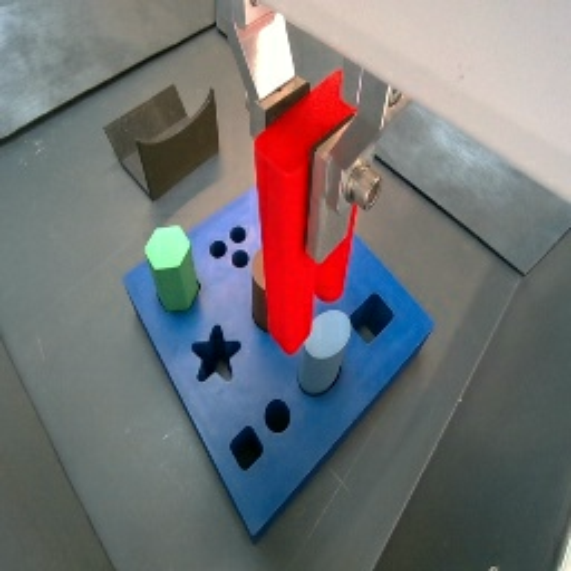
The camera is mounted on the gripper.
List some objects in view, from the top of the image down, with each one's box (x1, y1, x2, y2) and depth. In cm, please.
1. brown curved bracket: [105, 85, 219, 201], 43.7 cm
2. blue shape sorter board: [125, 192, 433, 538], 29.6 cm
3. green hexagonal block: [145, 225, 199, 312], 31.3 cm
4. brown peg: [252, 250, 268, 332], 31.5 cm
5. light blue cylinder: [299, 310, 350, 395], 27.7 cm

